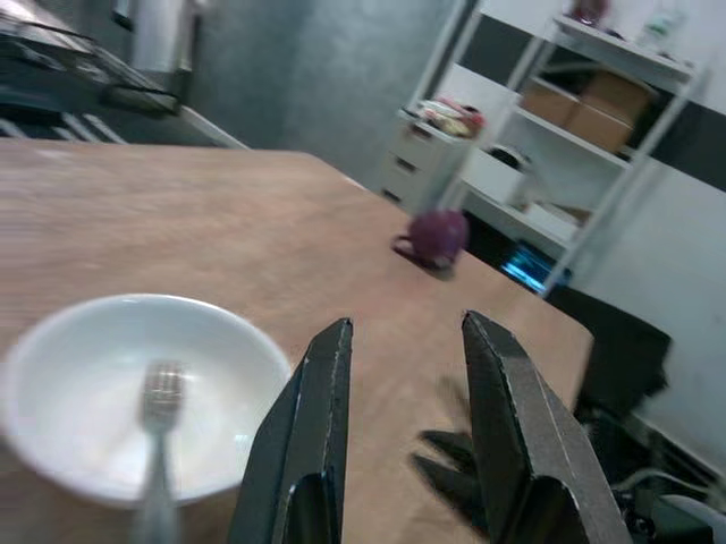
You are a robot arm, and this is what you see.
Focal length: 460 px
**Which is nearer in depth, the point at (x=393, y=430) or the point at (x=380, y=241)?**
the point at (x=393, y=430)

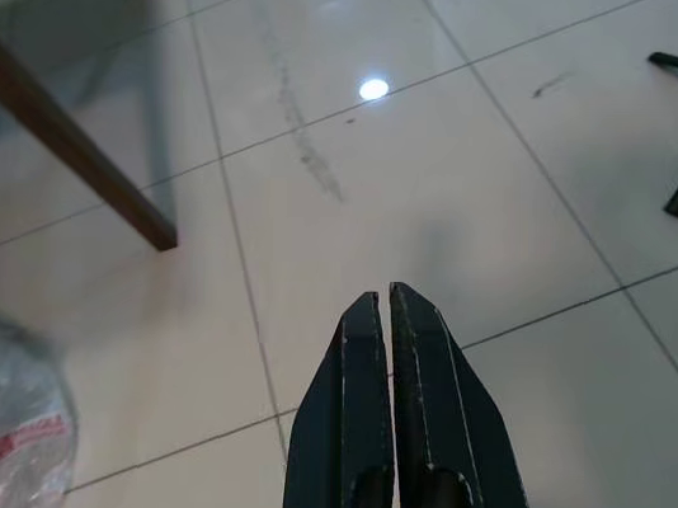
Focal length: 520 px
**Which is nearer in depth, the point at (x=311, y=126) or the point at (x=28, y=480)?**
the point at (x=28, y=480)

